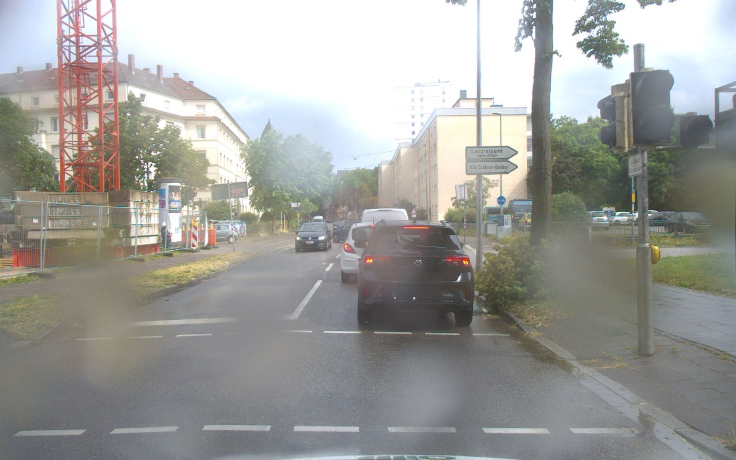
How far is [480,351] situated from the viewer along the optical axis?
813cm

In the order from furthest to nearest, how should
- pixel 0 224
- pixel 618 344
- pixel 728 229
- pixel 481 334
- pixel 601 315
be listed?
pixel 0 224 > pixel 728 229 > pixel 601 315 > pixel 481 334 > pixel 618 344

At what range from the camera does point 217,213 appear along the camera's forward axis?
6366 centimetres

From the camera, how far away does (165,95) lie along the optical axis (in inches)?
2909

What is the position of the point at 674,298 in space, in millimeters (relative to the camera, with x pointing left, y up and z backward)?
(-5026, -1153, -10349)

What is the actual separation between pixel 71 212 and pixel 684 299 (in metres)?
25.4

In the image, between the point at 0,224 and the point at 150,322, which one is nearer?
the point at 150,322

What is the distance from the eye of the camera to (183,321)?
10208 millimetres

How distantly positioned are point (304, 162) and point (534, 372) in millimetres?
56719

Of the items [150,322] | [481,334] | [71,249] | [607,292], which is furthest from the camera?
[71,249]

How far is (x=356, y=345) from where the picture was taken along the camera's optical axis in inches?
350

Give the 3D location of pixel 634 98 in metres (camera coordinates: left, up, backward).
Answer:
(-2.83, 1.33, -6.72)

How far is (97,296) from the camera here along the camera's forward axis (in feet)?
40.7

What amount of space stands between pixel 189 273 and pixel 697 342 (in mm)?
14099

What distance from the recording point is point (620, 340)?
7551mm

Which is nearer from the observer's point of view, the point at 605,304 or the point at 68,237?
the point at 605,304

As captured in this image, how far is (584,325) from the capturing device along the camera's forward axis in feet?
28.1

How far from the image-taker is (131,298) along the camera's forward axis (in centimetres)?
1252

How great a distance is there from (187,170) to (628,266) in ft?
133

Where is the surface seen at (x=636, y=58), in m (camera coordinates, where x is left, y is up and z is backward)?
(-2.96, 1.80, -7.00)

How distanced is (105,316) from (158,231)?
22.1 m

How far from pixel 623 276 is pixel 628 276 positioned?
12cm
